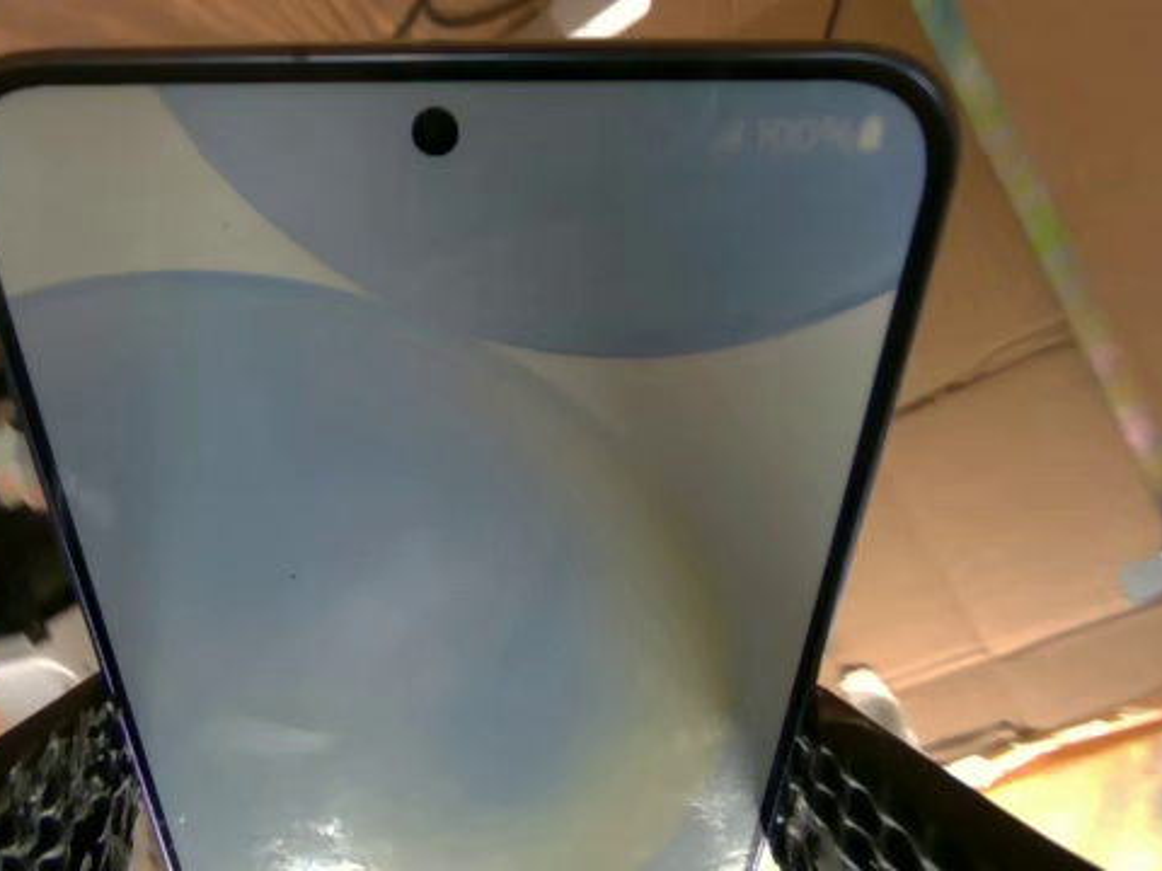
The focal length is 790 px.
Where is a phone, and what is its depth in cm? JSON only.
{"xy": [451, 310], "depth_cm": 6.4}
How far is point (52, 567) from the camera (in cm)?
48.2
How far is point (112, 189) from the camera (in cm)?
6.2
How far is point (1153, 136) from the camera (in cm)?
56.1
